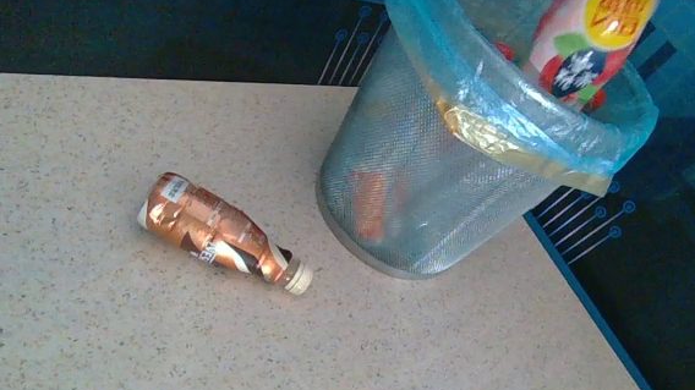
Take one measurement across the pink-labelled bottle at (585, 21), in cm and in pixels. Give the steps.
True size ≈ 6.2 cm
Endpoints: (552, 3), (631, 48)
Size in pixels = √((631 − 552)² + (48 − 3)²) = 91 px
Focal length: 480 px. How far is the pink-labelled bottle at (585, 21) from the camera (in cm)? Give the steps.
Distance = focal length × true size ÷ size in pixels = 480 × 6.2 ÷ 91 = 32.7 cm
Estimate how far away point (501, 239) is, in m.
0.711
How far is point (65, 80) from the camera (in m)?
0.487
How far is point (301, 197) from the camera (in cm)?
56.2
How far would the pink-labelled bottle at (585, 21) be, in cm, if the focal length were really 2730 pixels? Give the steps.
Distance = focal length × true size ÷ size in pixels = 2730 × 6.2 ÷ 91 = 186.0 cm
